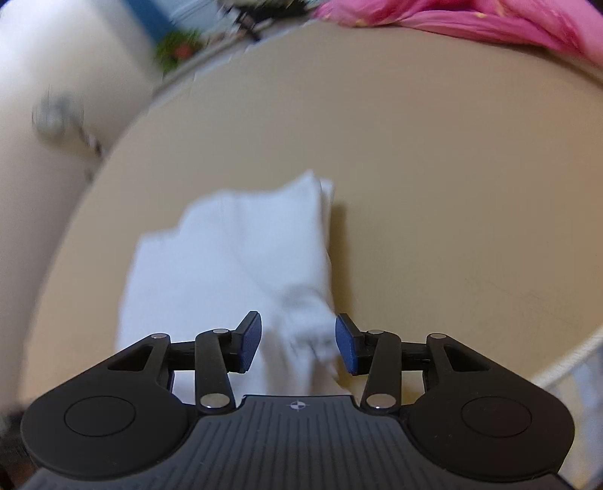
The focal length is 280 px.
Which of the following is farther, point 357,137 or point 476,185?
point 357,137

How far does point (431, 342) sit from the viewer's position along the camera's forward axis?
89 millimetres

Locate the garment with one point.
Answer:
(234, 264)

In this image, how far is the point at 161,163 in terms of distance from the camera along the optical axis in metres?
0.634

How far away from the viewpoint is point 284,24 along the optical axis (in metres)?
1.426

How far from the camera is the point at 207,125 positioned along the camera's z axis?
25.37 inches

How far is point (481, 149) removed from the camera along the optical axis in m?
0.270

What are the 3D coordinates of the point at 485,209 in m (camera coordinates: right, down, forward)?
(0.183, -0.044, 0.231)

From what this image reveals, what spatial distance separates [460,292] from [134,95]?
7.582ft

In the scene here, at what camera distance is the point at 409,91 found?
15.47 inches

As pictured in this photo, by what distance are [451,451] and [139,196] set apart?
696 millimetres

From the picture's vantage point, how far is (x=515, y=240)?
0.663 feet

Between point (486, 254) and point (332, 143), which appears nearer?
point (486, 254)

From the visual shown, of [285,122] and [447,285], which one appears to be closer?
[447,285]

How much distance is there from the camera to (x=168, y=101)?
115.1 centimetres

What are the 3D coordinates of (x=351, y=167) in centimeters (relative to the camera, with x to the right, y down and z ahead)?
(6.4, -10.7, 33.6)

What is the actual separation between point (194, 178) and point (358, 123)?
0.307 m

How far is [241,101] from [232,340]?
70.9cm
